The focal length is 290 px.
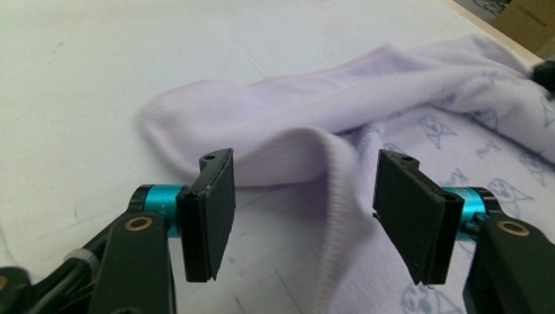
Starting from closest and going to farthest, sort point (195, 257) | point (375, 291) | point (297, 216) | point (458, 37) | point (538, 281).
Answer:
point (538, 281)
point (195, 257)
point (375, 291)
point (297, 216)
point (458, 37)

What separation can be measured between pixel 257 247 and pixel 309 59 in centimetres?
15.2

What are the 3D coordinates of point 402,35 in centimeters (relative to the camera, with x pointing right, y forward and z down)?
(12.6, 28.4, -12.2)

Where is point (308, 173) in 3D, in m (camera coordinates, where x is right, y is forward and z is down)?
(0.015, 0.138, 0.008)

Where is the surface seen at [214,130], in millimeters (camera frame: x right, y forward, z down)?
(-33, 146, -14)

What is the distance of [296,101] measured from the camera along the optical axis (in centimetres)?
18.1

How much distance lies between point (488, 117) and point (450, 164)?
0.220 feet

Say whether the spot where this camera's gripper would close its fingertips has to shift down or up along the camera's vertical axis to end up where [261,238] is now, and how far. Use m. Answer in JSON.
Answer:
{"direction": "down", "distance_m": 0.029}

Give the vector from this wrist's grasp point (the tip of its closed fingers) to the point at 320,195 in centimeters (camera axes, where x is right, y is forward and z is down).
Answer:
(1.2, 3.3, 1.2)

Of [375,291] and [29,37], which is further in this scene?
[29,37]

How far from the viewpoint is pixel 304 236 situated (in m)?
0.13

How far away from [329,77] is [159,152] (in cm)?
12.5

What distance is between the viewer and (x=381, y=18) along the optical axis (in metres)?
0.30

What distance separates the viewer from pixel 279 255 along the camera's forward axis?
0.12m

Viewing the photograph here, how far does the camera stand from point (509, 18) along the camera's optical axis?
2.12 metres

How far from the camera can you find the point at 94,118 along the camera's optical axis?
142mm

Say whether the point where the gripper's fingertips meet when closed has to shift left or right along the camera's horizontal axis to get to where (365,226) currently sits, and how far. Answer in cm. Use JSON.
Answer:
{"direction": "right", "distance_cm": 2.6}

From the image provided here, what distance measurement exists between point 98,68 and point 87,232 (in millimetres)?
99

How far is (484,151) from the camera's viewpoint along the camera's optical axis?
0.661ft

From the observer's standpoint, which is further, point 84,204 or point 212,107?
point 212,107

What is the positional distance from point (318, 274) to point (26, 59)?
186mm

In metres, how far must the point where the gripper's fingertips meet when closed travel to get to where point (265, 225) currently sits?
0.03

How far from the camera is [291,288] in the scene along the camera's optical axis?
11.7 cm

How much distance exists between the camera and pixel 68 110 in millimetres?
141

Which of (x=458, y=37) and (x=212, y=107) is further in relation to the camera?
(x=458, y=37)

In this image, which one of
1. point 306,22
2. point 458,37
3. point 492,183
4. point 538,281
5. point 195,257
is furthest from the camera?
point 458,37
